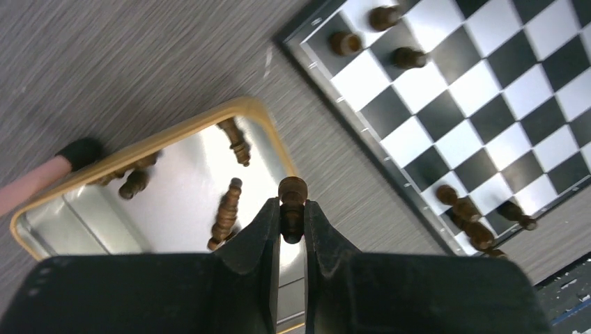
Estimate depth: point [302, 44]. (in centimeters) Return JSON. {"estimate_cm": 20.5}
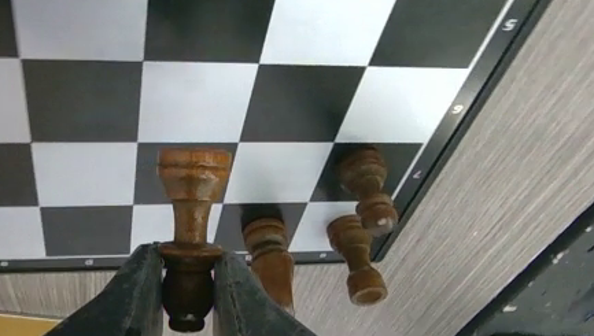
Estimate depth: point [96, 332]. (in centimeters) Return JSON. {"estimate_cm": 8.2}
